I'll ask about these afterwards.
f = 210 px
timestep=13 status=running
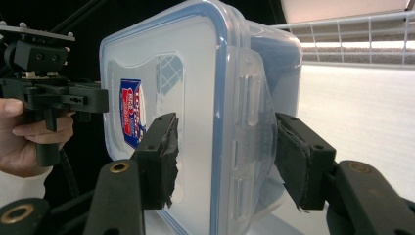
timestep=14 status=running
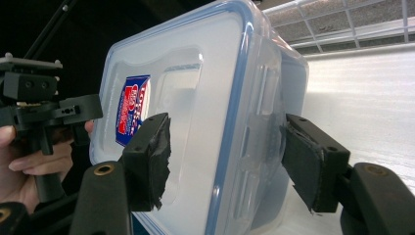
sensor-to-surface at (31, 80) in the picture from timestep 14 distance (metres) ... 0.239
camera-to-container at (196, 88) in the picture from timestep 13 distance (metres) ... 0.091
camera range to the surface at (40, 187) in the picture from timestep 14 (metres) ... 0.242
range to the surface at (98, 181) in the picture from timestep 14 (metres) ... 0.060
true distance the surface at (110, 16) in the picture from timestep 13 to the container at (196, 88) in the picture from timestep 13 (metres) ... 1.178
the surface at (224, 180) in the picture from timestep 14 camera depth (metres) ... 0.078
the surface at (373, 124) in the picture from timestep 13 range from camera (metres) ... 0.347
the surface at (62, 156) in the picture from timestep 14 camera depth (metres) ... 0.249
